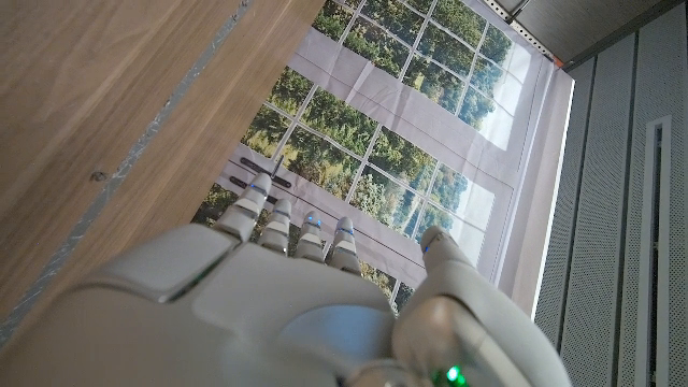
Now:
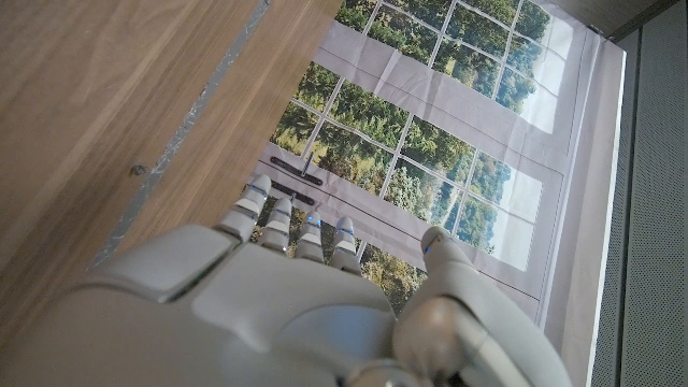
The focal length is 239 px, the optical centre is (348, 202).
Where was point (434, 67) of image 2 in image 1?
[404, 81]
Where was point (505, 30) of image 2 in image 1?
[471, 51]
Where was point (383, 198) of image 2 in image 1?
[348, 202]
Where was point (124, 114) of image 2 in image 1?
[85, 127]
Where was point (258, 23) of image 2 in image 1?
[226, 37]
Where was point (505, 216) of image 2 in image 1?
[460, 224]
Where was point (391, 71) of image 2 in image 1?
[364, 82]
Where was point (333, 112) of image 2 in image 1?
[305, 117]
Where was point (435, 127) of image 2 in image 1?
[402, 138]
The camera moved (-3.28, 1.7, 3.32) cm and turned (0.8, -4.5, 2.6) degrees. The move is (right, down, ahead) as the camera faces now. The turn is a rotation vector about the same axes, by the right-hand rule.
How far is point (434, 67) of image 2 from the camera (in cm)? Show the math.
Match in image 1: (404, 81)
Lens distortion: small, but non-square pixels can throw off triangulation
Estimated depth ~ 66.4 cm
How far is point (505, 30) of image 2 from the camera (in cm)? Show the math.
Match in image 1: (471, 51)
Lens distortion: small, but non-square pixels can throw off triangulation
Estimated depth ~ 73.0 cm
